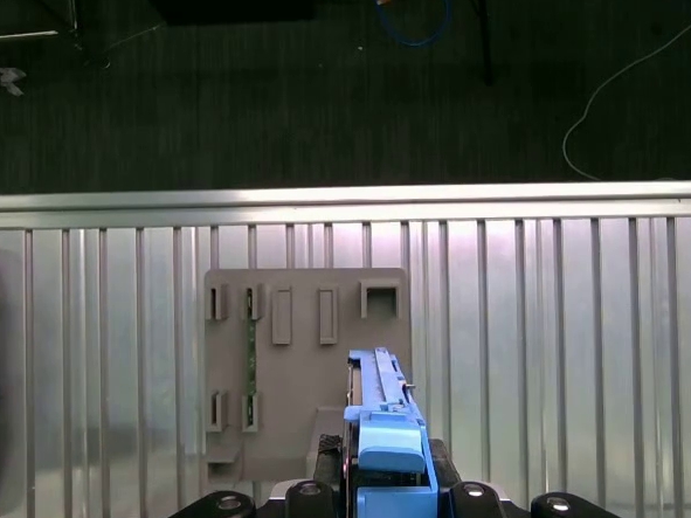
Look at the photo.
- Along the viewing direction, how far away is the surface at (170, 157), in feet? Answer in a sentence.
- It's roughly 4.3 feet from the lens.
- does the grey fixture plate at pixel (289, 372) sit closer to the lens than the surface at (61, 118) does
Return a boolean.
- True
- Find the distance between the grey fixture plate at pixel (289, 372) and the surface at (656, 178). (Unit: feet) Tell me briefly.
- Approximately 4.3 feet.
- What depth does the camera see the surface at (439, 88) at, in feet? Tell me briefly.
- 4.3 feet, roughly.
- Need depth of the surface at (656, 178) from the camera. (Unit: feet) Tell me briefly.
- Maybe 4.2 feet.
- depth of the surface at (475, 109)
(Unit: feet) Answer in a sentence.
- Its depth is about 4.3 feet.
